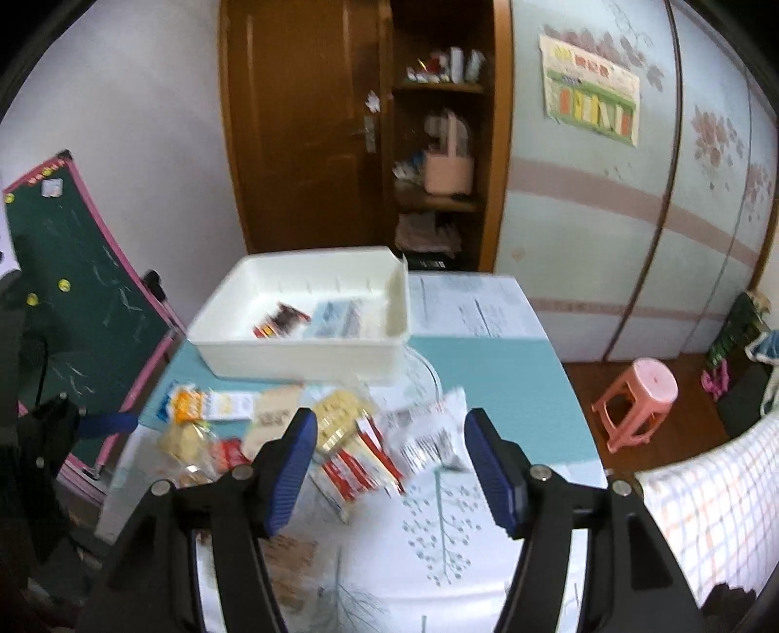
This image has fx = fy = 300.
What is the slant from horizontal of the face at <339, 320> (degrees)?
15
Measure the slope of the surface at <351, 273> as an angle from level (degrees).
87
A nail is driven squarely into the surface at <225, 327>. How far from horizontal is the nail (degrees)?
4
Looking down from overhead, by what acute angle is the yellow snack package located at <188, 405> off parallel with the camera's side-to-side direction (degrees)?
13
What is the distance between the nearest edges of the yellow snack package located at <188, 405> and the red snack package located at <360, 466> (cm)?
11.5
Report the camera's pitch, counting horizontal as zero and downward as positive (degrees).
37
